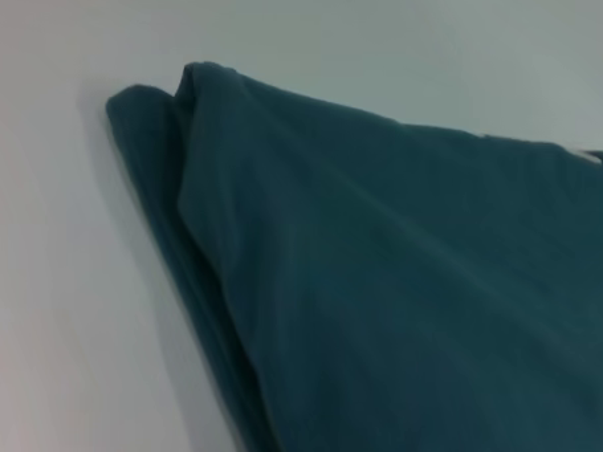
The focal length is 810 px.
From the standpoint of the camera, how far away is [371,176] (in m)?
0.36

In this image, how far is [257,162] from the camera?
1.048 feet

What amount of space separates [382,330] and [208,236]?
0.224 ft

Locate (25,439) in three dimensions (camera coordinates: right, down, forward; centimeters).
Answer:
(-6.7, 5.2, 19.9)

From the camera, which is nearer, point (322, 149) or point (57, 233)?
point (57, 233)

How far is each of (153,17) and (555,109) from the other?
28.9cm

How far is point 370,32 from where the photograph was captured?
0.49 m

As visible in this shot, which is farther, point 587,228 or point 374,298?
point 587,228

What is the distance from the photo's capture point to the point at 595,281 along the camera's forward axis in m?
0.38

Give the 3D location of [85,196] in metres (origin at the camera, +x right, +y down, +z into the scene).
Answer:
(-0.071, -0.010, 0.269)

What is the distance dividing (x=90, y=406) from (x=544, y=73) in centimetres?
46.1

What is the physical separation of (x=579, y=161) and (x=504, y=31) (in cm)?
16.9

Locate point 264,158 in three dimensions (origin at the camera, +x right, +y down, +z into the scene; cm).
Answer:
(-1.5, -2.7, 32.5)

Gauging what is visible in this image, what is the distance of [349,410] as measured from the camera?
9.64 inches

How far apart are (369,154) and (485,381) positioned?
127mm

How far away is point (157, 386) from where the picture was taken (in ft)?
0.75

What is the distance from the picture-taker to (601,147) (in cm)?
52.4

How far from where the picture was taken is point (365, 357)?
0.27 m

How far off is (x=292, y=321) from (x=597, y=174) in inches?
11.51

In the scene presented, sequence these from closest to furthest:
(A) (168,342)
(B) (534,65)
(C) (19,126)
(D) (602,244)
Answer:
(A) (168,342) → (C) (19,126) → (D) (602,244) → (B) (534,65)

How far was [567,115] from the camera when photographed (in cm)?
53.9

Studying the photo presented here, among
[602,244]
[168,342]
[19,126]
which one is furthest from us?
[602,244]
